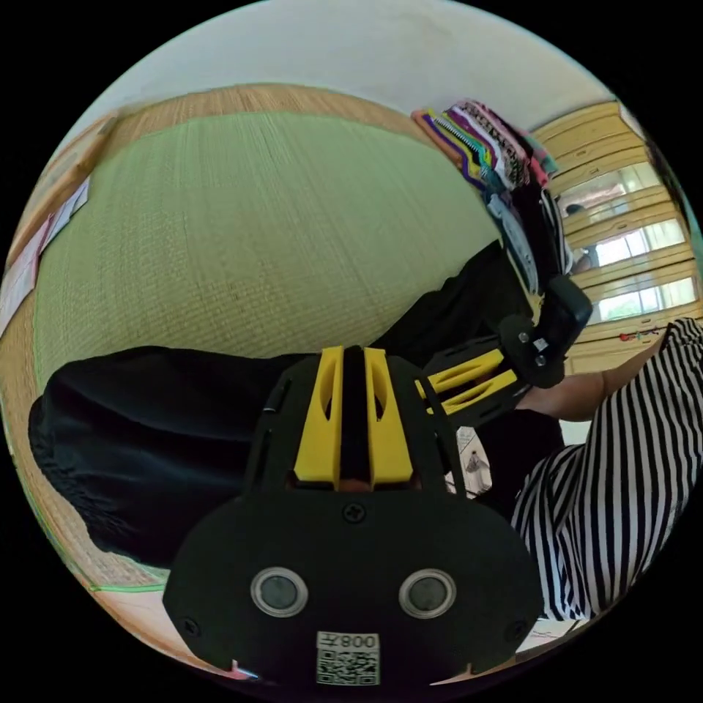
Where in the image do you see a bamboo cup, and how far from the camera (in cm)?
bamboo cup not found
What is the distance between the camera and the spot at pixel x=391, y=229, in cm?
33.9
